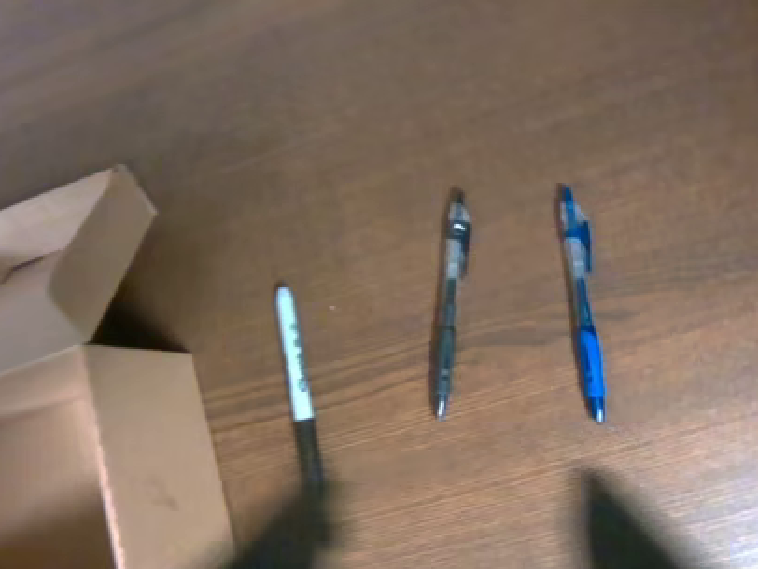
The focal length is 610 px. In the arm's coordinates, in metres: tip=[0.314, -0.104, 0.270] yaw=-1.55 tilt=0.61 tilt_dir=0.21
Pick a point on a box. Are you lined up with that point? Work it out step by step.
Box: pixel (43, 497)
Where the gripper would land if it went straight down: (517, 415)
Error right in the picture ≈ -0.318 m
Error up in the picture ≈ -0.058 m
Picture right, in the arm's axes = (cos(yaw), sin(yaw)) = (cos(-1.55), sin(-1.55)) = (0.021, -1.000)
Picture up, in the arm's axes = (-sin(yaw), cos(yaw)) = (1.000, 0.021)
Move = error right * picture right + error up * picture up = -0.318 * (0.021, -1.000) + (-0.058) * (1.000, 0.021) = (-0.065, 0.317) m
New position = tip + move = (0.314, -0.104) + (-0.065, 0.317) = (0.249, 0.213) m
Distance to move = sqrt((-0.065)^2 + 0.317^2) = 0.324 m
Lined up (within 0.02 m)? 0.324 >= 0.02, so no
